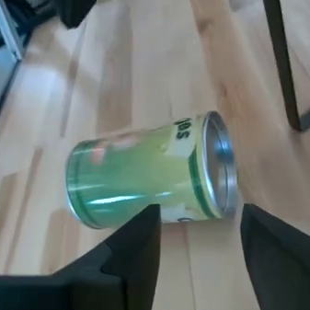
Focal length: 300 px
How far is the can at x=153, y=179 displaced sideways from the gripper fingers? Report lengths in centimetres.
left: 2.3 cm
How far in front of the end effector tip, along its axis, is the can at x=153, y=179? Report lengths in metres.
approximately 0.064 m
